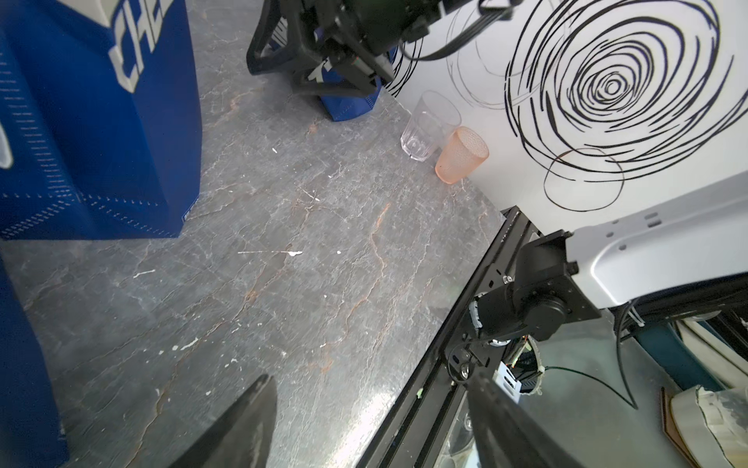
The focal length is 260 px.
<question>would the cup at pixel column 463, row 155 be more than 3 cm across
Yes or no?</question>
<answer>yes</answer>
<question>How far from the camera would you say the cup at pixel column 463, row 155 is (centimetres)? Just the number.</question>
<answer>45.3</answer>
